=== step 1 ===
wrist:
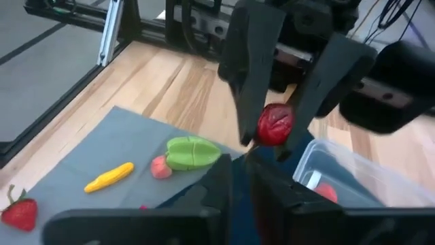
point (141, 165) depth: 31 centimeters
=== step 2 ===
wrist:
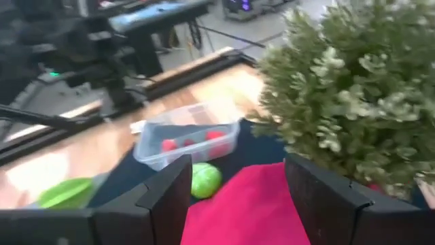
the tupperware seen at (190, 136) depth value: 44 centimeters
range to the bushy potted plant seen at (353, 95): 14 centimeters
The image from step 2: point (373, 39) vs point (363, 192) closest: point (363, 192)
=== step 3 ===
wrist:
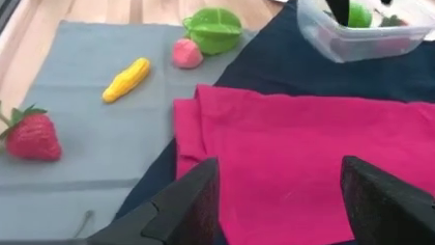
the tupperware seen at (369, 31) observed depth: 35 centimeters
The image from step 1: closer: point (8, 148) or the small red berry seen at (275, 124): the small red berry seen at (275, 124)
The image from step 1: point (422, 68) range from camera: 13 centimeters
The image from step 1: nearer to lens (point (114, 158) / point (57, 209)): point (57, 209)
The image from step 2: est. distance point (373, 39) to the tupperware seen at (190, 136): 34 centimeters
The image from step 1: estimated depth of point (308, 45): 13 centimeters
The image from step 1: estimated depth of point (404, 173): 36 centimeters
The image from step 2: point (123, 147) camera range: 46 centimeters
